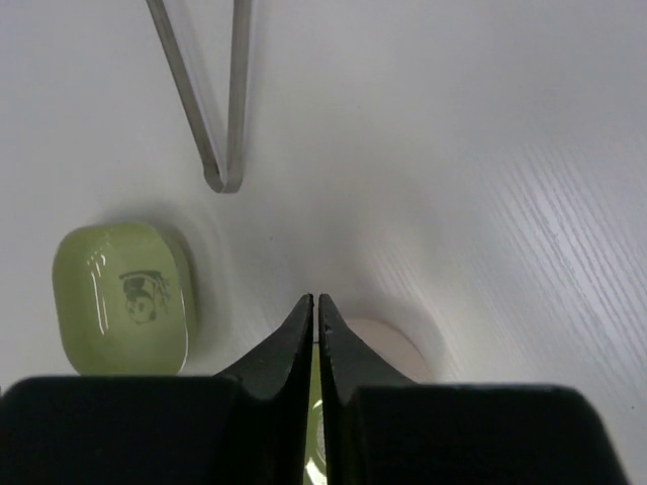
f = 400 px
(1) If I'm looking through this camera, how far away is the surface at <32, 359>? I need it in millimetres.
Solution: Depth: 427 mm.
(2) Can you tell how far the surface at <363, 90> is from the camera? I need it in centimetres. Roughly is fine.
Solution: Looks like 29 cm.
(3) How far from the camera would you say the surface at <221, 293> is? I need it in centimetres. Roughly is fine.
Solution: I'd estimate 34 cm.
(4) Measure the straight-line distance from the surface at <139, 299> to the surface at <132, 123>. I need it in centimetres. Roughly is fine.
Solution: Roughly 16 cm in a straight line.
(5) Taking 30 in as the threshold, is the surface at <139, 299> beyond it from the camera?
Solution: no
